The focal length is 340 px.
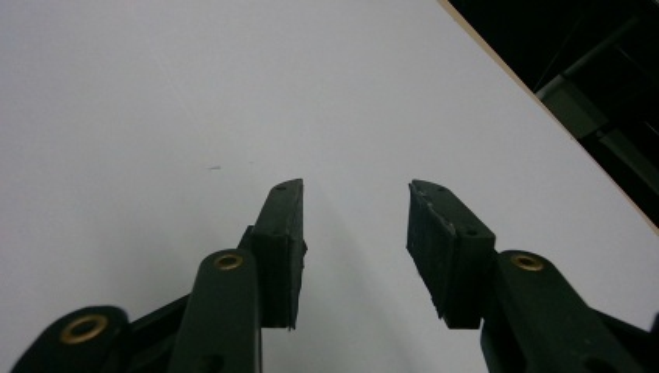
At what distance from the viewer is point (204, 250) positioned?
0.14m

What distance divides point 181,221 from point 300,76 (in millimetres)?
132

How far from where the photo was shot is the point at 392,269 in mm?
177

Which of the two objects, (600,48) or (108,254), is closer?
(108,254)

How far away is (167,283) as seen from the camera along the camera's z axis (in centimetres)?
12.8

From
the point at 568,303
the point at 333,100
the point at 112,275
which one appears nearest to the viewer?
the point at 568,303

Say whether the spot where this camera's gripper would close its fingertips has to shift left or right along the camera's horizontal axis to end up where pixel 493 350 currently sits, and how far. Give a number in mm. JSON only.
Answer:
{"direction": "right", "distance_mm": 24}

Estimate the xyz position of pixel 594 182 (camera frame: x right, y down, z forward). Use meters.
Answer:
(0.274, -0.005, 0.343)

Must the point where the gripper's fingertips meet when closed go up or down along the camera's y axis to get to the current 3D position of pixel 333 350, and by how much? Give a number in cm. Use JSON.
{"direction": "down", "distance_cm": 6.0}

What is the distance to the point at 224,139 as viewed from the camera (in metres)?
0.17

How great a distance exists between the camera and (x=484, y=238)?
0.07 m

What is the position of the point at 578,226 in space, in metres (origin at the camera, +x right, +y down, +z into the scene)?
(0.213, 0.033, 0.283)

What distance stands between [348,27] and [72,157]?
0.24 m

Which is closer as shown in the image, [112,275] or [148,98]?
[112,275]

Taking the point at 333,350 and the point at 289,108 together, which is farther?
the point at 289,108

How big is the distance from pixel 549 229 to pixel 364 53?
0.668 feet

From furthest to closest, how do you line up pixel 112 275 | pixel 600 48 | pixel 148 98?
1. pixel 600 48
2. pixel 148 98
3. pixel 112 275

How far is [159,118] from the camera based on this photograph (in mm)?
166

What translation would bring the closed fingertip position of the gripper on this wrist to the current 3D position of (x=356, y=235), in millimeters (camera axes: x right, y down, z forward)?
(6, 17, 67)

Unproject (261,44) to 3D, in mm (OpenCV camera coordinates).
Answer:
(-45, -98, 231)

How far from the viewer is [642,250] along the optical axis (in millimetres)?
308

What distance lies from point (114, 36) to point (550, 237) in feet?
1.05

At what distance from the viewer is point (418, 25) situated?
36.2 centimetres

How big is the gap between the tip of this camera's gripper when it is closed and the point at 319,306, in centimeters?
6.0

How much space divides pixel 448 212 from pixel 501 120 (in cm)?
28.6

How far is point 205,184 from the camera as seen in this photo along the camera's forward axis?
0.516ft
